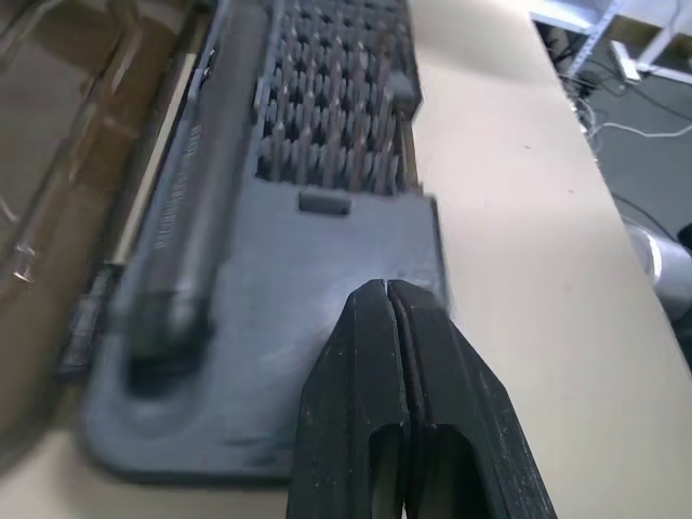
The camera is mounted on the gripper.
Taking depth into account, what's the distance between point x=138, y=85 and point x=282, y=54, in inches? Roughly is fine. Best guess: 2 in.
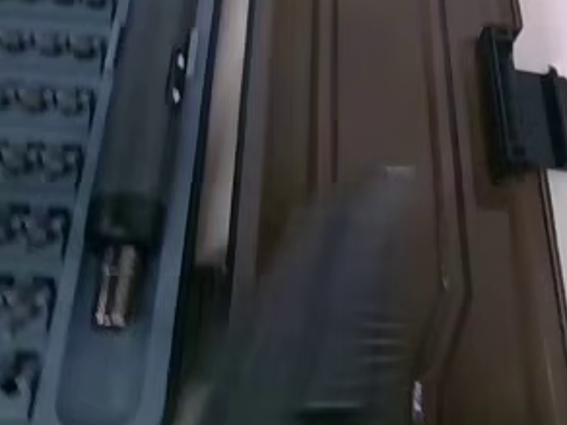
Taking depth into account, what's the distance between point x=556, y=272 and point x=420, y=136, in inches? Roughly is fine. Best guess: 2 in.
